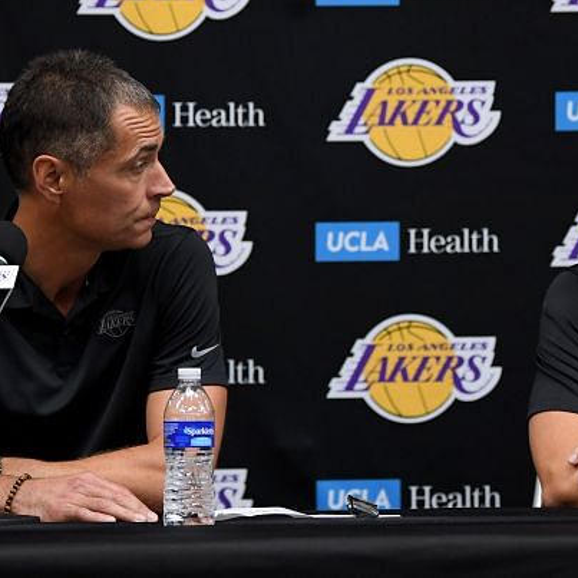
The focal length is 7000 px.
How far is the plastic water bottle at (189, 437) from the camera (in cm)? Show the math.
Endpoints: (189, 368), (189, 525)
Physical span ≈ 17.9 cm
Span in pixels = 525 - 368 = 157 px
Depth = focal length * physical span / span in pixels = 7000 * 17.9 / 157 = 798.1 cm
